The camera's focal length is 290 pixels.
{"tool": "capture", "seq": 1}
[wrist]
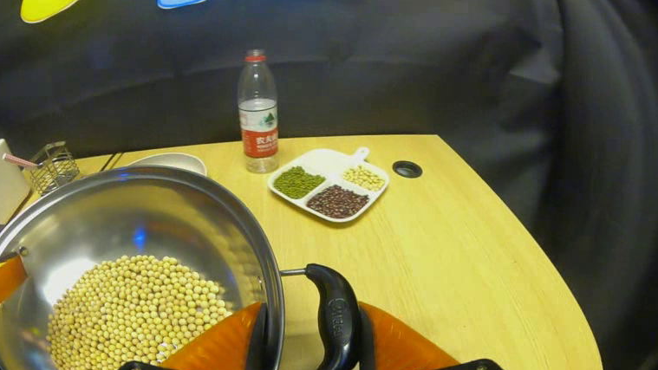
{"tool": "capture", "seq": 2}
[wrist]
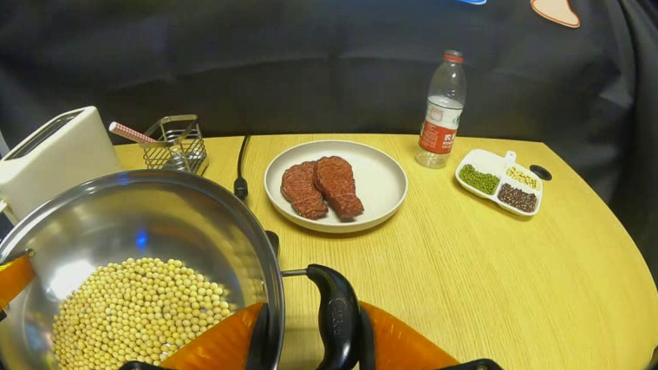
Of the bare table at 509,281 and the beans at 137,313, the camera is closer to the beans.
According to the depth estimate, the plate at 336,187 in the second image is 37 cm from the camera.
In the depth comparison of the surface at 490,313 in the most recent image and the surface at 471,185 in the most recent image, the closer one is the surface at 490,313 in the most recent image.
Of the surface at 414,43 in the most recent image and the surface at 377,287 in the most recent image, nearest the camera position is the surface at 377,287 in the most recent image.
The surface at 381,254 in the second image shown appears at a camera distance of 32 cm.
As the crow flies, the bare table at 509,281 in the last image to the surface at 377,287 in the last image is 17 cm.
